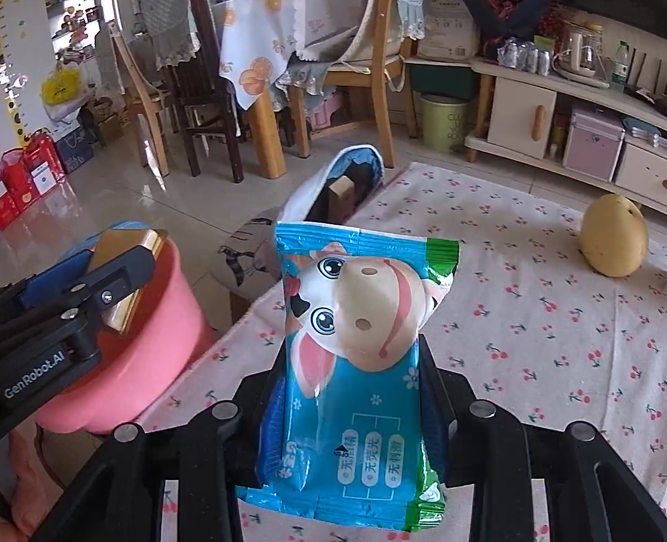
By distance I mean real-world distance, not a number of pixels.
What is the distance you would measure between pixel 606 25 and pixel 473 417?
1600mm

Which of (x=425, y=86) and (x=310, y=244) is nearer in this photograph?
(x=310, y=244)

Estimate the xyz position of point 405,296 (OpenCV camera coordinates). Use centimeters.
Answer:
(2.4, 0.8, 11.2)

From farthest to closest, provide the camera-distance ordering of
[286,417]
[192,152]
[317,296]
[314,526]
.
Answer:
1. [192,152]
2. [314,526]
3. [317,296]
4. [286,417]

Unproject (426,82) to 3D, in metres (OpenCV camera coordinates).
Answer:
(0.388, -0.808, 1.268)

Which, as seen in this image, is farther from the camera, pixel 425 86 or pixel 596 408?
pixel 425 86

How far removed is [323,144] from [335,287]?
63.18 inches

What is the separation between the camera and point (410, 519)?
0.262ft

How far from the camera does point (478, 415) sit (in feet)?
0.241

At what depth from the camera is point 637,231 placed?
0.737 feet

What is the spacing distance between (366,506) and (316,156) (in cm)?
153.8

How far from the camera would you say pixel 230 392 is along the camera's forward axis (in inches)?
9.42

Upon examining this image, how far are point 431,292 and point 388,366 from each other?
0.033 metres

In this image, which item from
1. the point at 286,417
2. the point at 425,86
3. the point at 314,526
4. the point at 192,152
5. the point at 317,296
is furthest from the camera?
the point at 192,152

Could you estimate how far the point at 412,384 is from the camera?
98 millimetres

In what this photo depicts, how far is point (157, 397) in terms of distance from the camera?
0.780 ft

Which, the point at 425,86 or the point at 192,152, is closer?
the point at 425,86

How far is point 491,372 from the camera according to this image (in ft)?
0.740

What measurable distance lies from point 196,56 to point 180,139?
1.151 metres

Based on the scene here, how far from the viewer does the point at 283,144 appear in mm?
1602

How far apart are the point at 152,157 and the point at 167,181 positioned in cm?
26.8

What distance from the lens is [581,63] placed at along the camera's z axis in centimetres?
82.2

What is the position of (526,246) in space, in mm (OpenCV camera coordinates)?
(198, -24, 312)
